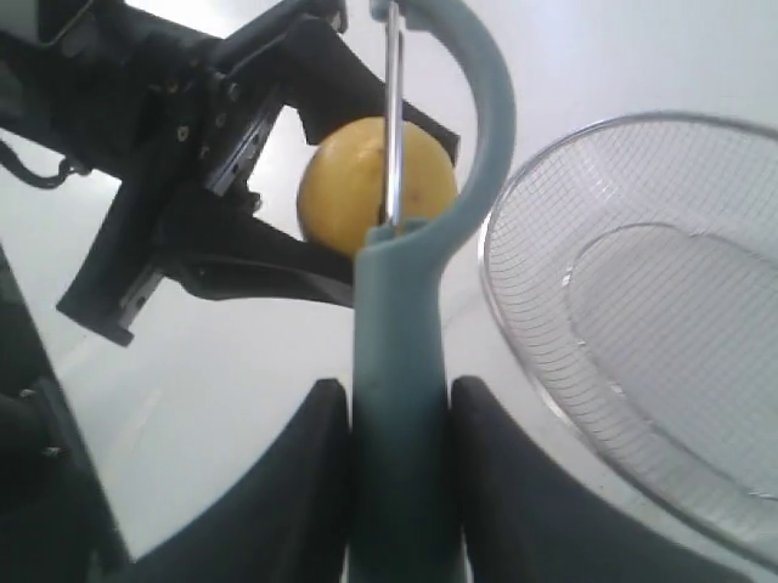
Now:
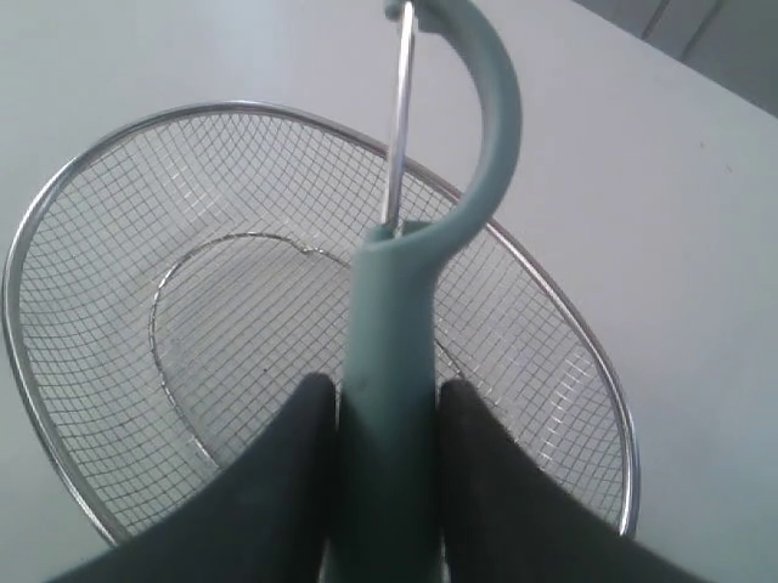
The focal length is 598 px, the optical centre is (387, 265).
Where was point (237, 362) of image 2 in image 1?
[641, 328]
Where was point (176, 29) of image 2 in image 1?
[551, 66]
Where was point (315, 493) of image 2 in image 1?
on the gripper
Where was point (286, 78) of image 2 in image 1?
[653, 89]
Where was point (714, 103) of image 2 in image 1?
out of view
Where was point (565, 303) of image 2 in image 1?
out of view
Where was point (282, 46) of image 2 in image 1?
[646, 63]
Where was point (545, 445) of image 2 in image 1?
out of view
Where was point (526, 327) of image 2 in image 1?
out of view
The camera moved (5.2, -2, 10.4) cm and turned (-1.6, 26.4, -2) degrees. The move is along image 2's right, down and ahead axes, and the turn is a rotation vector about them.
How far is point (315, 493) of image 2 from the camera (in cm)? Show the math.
Same point in image 1: it moves with the camera, so can't triangulate
Estimated depth ≈ 8.6 cm
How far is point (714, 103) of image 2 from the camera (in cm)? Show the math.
Same point in image 1: out of view, so can't triangulate
Estimated depth ≈ 44.1 cm
